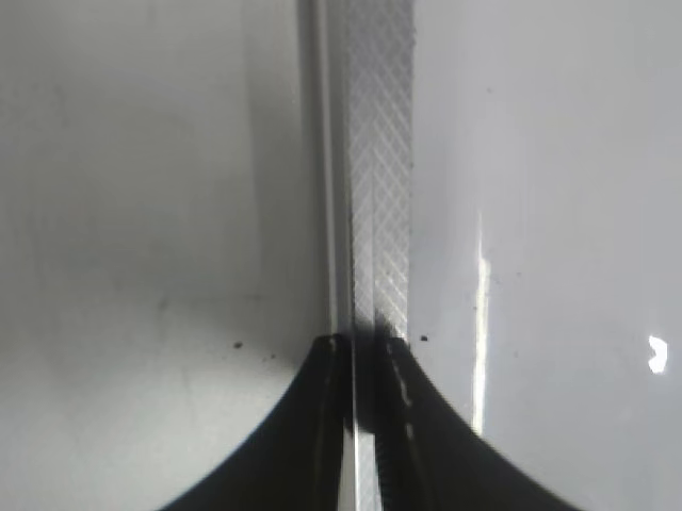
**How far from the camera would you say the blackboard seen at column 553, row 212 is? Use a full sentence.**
Measured from the camera, the blackboard seen at column 553, row 212 is 5.2 in away.

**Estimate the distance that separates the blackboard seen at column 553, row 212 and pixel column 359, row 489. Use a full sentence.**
The estimated distance from pixel column 359, row 489 to the blackboard seen at column 553, row 212 is 3.3 in.

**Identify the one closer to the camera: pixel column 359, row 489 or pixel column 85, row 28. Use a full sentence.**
Between pixel column 359, row 489 and pixel column 85, row 28, the one that comes first in depth is pixel column 85, row 28.

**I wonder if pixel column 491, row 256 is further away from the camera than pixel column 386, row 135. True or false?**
true

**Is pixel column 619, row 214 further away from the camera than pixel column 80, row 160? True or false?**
true

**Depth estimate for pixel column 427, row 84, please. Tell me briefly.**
The depth of pixel column 427, row 84 is 4.4 in.

